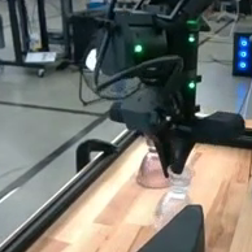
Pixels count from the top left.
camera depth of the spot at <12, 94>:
3.48 metres
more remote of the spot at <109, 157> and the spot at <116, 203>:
The spot at <109, 157>
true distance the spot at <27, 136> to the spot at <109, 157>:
2.12 metres
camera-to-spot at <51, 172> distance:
2.36 metres
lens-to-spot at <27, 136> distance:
2.76 metres
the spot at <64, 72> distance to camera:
3.87 metres
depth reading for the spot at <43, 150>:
2.58 metres
